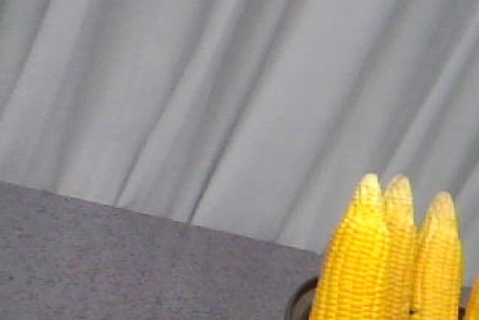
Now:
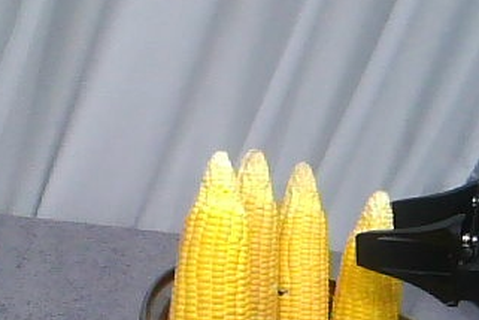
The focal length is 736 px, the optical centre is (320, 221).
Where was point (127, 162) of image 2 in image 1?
[275, 180]
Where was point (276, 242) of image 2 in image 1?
[412, 264]
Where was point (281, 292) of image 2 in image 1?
[412, 311]
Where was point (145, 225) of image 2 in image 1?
[284, 240]
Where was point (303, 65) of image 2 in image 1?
[449, 101]
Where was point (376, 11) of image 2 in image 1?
out of view
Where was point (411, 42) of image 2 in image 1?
out of view
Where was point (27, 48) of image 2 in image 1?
[202, 71]
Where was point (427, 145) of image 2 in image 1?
out of view
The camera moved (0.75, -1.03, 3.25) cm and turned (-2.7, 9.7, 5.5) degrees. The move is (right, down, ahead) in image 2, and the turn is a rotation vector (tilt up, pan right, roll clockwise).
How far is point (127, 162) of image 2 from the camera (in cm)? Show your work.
Match in image 1: (275, 180)
Lens distortion: small
Corrected for the turn = (275, 180) rotated by (2.7, -9.7, -5.5) degrees = (142, 154)
Disparity in x = 142 - 127 = 15 px
Pixels from centre = 142 - 320 = -178 px
Depth = (focal length * move right - pixels from centre * move ahead) / disparity = (736 * 0.75 - (-178) * 3.25) / 15 = (552 - (-578.5)) / 15 = 1130.5 / 15 = 75.4 cm
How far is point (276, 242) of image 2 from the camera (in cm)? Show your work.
Match in image 1: (412, 264)
Lens distortion: small
Corrected for the turn = (412, 264) rotated by (2.7, -9.7, -5.5) degrees = (289, 226)
Disparity in y = 226 - 242 = -16 px
Pixels from centre = 226 - 221 = 5 px
Depth = (focal length * move down - pixels from centre * move ahead) / disparity = (736 * (-1.03) - 5 * 3.25) / (-16) = (-758.08 - 16.25) / (-16) = -774.33 / (-16) = 48.4 cm
